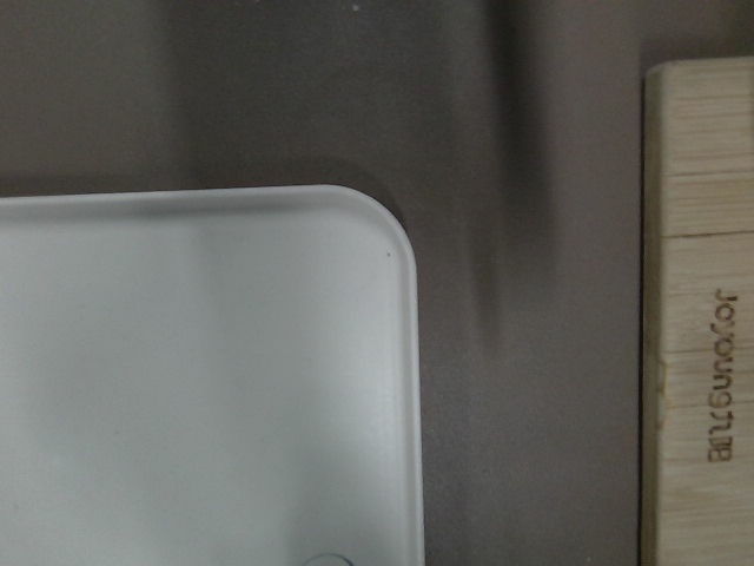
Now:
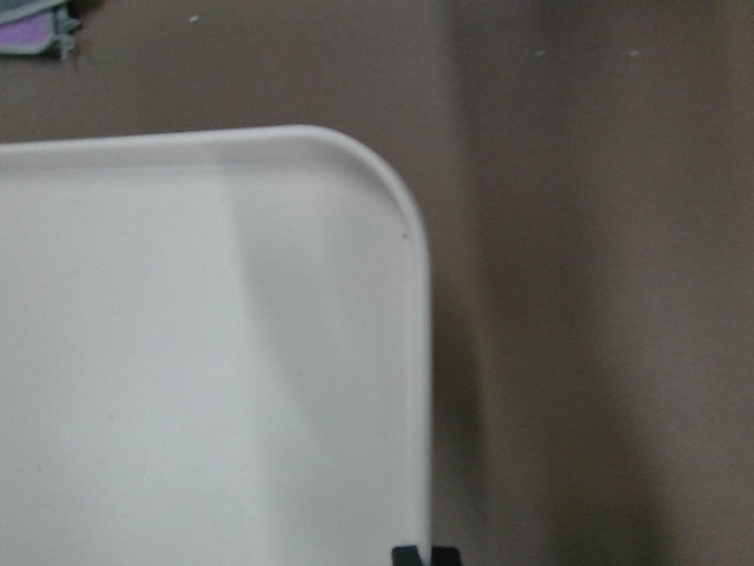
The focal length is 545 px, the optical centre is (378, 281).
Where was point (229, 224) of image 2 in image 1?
out of view
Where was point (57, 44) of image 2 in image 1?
out of view
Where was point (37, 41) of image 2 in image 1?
out of view
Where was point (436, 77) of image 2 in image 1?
[145, 23]
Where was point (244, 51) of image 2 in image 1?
out of view
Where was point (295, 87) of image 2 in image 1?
out of view
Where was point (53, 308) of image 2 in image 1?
out of view
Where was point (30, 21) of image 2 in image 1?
out of view
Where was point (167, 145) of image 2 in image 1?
out of view
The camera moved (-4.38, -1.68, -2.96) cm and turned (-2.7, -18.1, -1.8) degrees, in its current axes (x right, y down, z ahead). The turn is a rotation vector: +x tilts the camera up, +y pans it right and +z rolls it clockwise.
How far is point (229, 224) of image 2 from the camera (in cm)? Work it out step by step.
Same point in image 1: out of view, so can't triangulate
Depth ≈ 19.0 cm
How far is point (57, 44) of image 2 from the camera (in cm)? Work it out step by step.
Same point in image 1: out of view, so can't triangulate
Depth ≈ 30.3 cm
